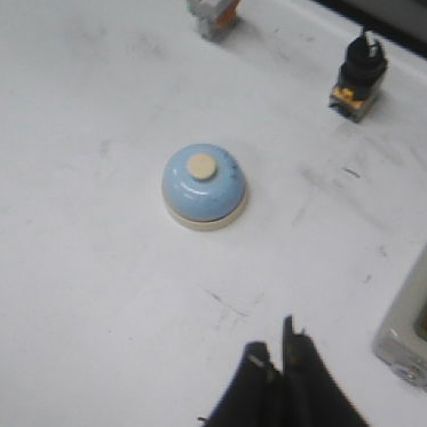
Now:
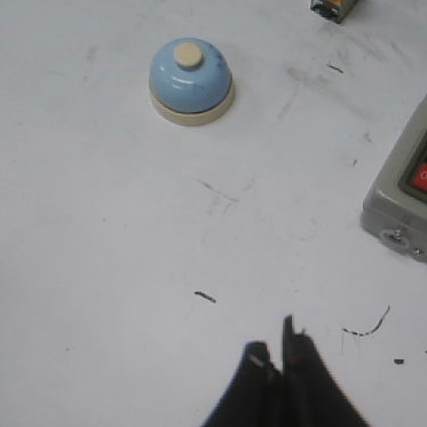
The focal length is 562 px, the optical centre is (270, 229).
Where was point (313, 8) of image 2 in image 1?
[330, 106]
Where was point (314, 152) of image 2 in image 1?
[327, 266]
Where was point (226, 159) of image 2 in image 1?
[236, 270]
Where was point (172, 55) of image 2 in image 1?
[186, 165]
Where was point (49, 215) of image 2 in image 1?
[52, 327]
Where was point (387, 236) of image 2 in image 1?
[399, 370]
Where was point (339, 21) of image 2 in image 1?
[357, 120]
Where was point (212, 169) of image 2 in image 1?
[221, 281]
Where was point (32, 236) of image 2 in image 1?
[33, 350]
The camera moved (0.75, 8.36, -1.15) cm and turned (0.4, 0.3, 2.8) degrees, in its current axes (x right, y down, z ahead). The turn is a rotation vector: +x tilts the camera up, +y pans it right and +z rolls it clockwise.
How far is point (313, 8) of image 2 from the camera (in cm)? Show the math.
In image 1: (330, 106)
Lens distortion: small
Without the rotation = (330, 106) rotated by (-0.4, -0.3, -2.8) degrees = (321, 107)
Disparity in y = 107 − 8 = 99 px
Pixels from centre = 107 − 229 = -122 px
Depth = (focal length × move down − pixels from centre × move ahead) ÷ disparity = (562 × 8.36 − (-122) × (-1.15)) ÷ 99 = (4698.32 − 140.3) ÷ 99 = 4558.02 ÷ 99 = 46.0 cm
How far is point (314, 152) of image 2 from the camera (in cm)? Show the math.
In image 1: (327, 266)
Lens distortion: small
Without the rotation = (327, 266) rotated by (-0.4, -0.3, -2.8) degrees = (326, 267)
Disparity in y = 267 − 152 = 115 px
Pixels from centre = 267 − 229 = 38 px
Depth = (focal length × move down − pixels from centre × move ahead) ÷ disparity = (562 × 8.36 − 38 × (-1.15)) ÷ 115 = (4698.32 − (-43.7)) ÷ 115 = 4742.02 ÷ 115 = 41.2 cm
